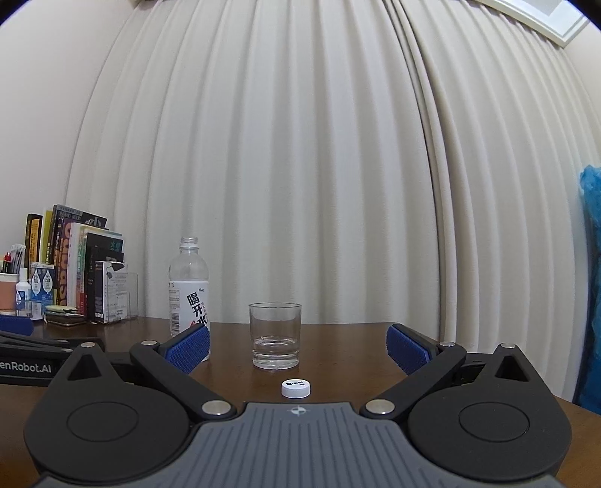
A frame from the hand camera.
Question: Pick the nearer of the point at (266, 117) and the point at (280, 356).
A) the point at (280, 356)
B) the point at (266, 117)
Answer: A)

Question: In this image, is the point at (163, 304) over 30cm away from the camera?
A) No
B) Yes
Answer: B)

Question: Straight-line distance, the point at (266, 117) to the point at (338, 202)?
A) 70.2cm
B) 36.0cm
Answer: B)

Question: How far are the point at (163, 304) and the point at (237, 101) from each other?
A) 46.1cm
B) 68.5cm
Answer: B)

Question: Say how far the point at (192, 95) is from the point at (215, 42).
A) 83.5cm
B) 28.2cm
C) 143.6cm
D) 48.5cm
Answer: B)

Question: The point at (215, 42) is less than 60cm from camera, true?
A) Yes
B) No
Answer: B)

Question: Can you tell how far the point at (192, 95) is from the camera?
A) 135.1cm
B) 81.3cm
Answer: B)

